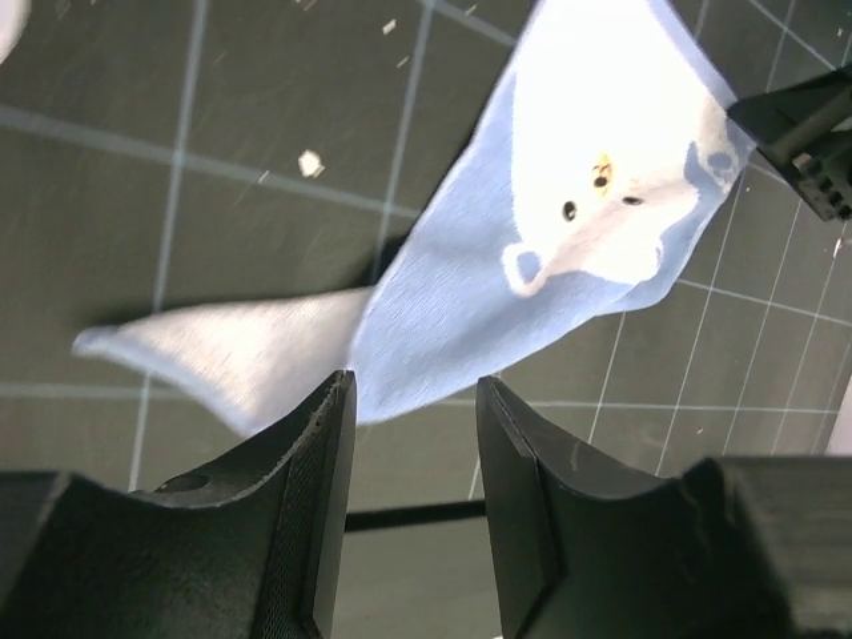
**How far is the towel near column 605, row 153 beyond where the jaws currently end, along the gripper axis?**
22.6cm.

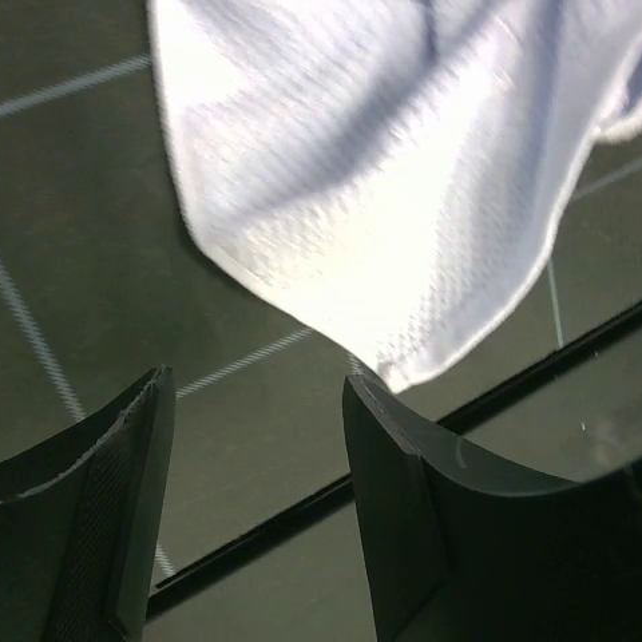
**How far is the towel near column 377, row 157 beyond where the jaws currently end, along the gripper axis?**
9.5cm.

